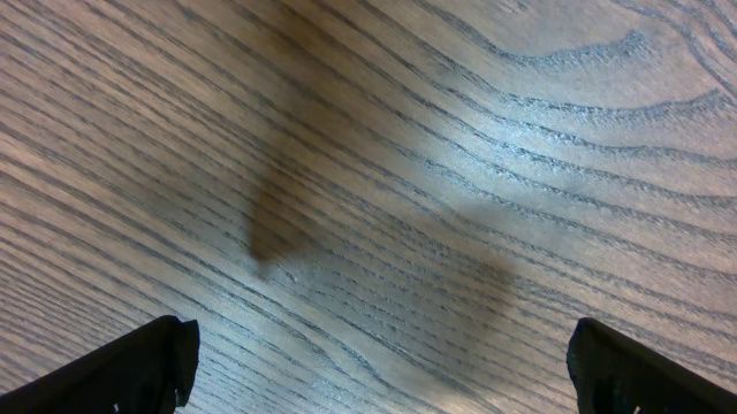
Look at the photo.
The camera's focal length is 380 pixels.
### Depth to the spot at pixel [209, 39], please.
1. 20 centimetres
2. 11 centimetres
2.

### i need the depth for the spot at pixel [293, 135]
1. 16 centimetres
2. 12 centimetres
2.

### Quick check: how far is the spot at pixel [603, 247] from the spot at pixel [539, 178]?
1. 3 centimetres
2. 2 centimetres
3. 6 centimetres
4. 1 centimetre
1.

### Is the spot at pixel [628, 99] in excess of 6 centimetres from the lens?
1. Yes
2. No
1.

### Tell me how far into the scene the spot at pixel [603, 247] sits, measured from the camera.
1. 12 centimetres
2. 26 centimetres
1.

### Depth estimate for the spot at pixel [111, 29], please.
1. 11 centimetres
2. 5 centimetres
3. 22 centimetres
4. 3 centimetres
1.

